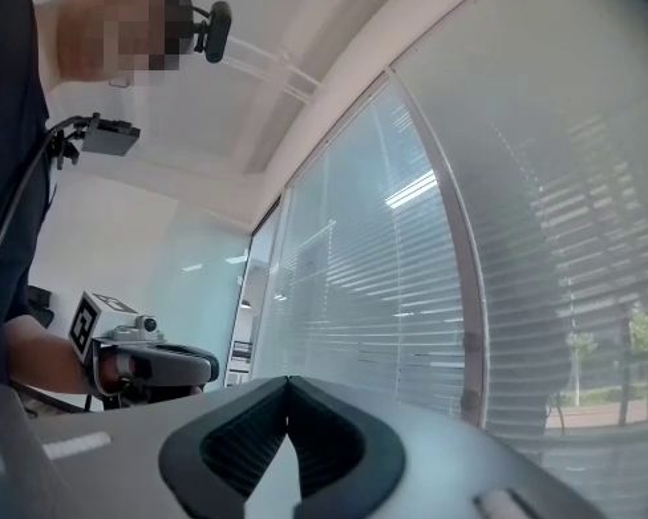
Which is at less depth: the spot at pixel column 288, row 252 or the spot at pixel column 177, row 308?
spot at pixel column 288, row 252

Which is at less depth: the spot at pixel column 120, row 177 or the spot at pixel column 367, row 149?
spot at pixel column 367, row 149

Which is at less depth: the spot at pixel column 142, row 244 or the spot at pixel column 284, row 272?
spot at pixel column 284, row 272

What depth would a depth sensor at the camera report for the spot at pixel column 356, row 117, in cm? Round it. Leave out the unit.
94

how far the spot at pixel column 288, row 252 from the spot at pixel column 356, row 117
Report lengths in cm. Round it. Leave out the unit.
81

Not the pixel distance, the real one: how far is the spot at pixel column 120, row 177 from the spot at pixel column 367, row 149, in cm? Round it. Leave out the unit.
265

